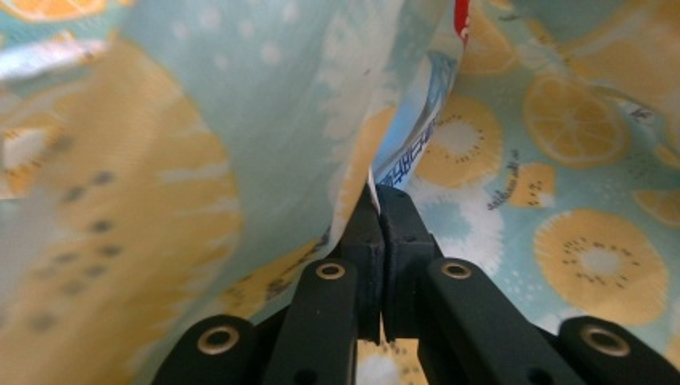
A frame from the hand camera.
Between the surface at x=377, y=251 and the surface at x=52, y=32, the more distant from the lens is the surface at x=52, y=32.
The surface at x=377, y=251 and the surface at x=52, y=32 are 166 millimetres apart.
